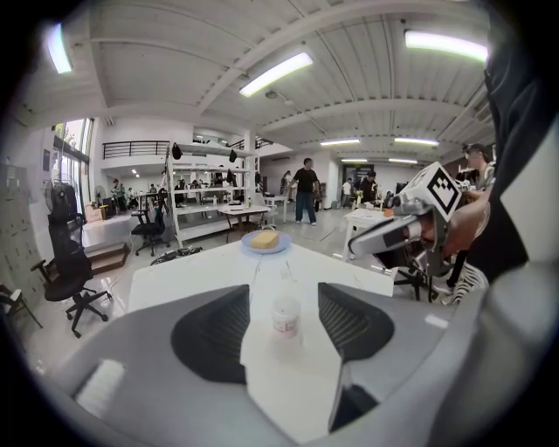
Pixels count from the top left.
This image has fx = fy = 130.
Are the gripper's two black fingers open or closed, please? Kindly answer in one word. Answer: Open
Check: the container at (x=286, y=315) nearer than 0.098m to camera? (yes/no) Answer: No
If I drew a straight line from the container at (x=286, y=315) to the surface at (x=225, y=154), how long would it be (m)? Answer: ~3.41m
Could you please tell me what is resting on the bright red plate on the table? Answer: The plate is actually a pale blue or lavender colour, and a yellowish block-like item is resting on it.
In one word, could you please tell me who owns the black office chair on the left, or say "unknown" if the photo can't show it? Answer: Unknown
